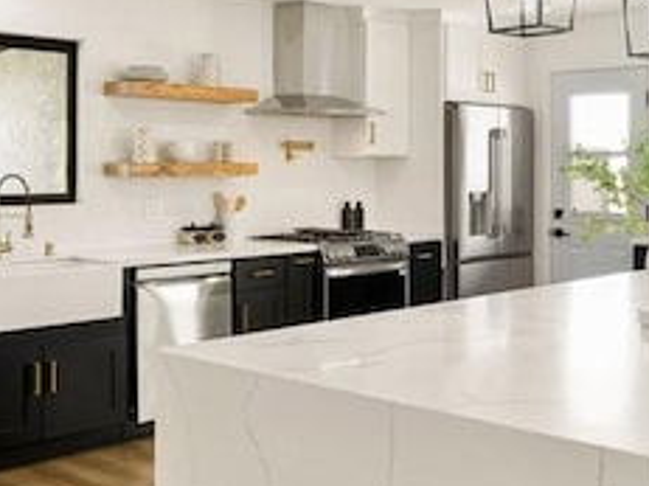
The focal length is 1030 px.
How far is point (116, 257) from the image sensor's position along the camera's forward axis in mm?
5411

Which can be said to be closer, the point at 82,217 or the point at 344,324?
the point at 344,324

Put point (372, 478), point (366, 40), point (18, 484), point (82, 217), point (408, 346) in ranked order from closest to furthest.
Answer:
point (372, 478), point (408, 346), point (18, 484), point (82, 217), point (366, 40)

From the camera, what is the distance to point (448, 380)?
7.36 ft

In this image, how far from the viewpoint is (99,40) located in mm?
5652

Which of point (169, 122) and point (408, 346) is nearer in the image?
point (408, 346)

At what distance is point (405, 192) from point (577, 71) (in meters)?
1.55

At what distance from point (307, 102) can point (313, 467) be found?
14.5 feet

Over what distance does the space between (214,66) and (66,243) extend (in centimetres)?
134

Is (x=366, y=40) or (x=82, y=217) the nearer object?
(x=82, y=217)

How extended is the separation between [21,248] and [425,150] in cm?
292

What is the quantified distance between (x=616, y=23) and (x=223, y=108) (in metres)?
2.83

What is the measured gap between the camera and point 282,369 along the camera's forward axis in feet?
7.75

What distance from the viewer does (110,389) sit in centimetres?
515

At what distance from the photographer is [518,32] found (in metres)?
2.81

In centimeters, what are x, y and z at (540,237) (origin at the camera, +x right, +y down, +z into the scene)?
(160, -5, 763)

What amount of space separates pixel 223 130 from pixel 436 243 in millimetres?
1639

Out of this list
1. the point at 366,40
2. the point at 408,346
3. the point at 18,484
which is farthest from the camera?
the point at 366,40

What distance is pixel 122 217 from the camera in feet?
19.1

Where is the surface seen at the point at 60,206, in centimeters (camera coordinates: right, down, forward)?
(-140, -20, 554)

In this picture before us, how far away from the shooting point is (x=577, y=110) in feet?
24.3

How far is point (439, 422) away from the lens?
2.00 metres

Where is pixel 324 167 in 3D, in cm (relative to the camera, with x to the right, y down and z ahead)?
(0, -52, 698)
